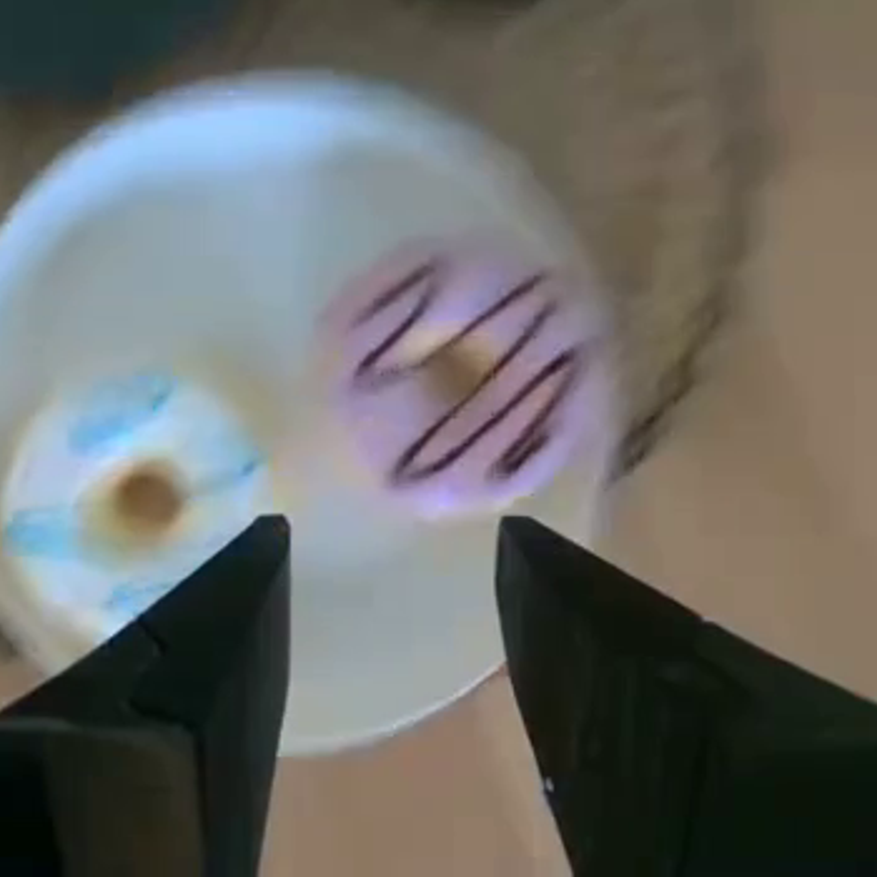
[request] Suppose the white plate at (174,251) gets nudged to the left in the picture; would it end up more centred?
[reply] no
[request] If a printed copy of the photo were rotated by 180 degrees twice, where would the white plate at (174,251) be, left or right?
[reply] left
